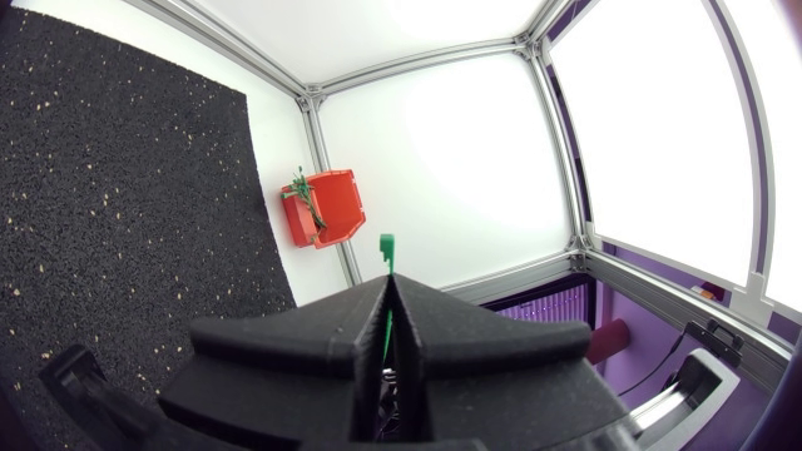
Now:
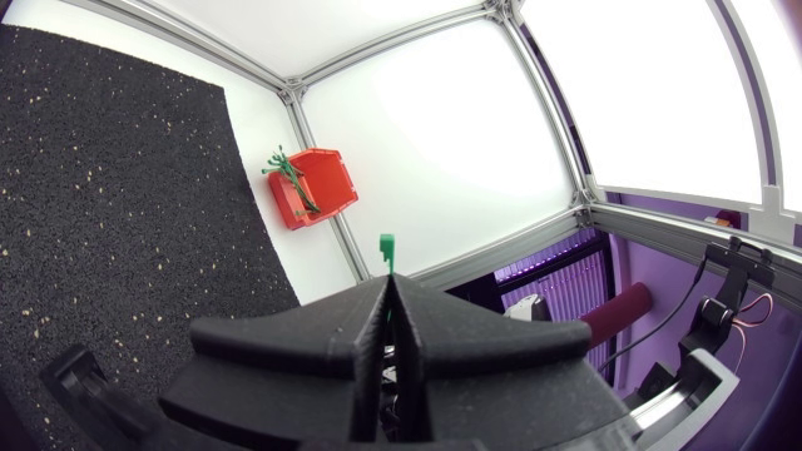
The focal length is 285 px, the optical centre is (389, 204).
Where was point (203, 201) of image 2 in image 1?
[221, 222]
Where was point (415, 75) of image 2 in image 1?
[436, 101]
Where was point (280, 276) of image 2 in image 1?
[287, 296]
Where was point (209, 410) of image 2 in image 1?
on the gripper
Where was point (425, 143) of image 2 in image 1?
[437, 171]
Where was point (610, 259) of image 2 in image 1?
[594, 294]
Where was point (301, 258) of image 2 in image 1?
[306, 278]
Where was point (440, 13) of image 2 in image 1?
[470, 40]
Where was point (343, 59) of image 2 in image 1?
[367, 73]
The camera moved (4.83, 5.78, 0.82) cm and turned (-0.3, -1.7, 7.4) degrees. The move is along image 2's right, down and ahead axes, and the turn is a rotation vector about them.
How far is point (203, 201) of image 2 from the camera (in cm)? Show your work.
Same point in image 1: (221, 222)
Lens distortion: too large to triangulate
Estimated depth: about 34.8 cm
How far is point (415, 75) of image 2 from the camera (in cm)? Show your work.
Same point in image 1: (436, 101)
Lens distortion: too large to triangulate
Estimated depth: about 80.6 cm
